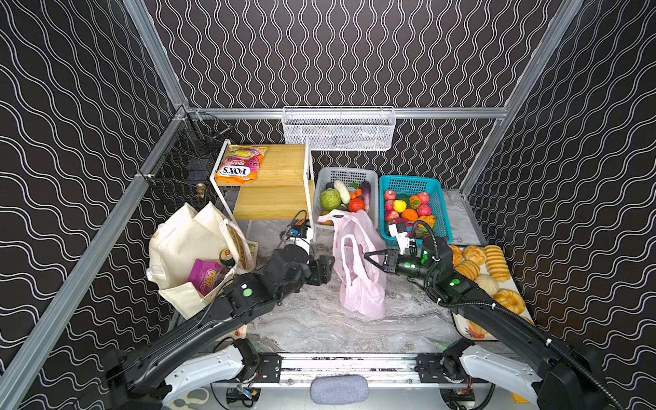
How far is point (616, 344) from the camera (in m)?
0.586
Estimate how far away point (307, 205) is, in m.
0.862
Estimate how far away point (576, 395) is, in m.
0.397
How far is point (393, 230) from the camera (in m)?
0.711
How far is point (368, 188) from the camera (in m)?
1.151
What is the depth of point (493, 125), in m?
1.003
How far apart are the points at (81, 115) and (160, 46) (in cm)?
38.3
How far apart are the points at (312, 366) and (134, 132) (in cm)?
85.5
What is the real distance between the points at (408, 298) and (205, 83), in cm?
103.7
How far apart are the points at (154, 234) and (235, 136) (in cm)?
51.2
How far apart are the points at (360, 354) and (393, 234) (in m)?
0.395
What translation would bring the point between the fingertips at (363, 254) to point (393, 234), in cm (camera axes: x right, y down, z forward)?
7.9, -6.0, -2.5
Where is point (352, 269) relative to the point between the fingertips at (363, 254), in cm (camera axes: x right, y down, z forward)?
-4.4, 1.8, -11.3
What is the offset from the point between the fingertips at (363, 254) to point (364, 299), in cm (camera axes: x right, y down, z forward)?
-0.4, 11.8, -3.7
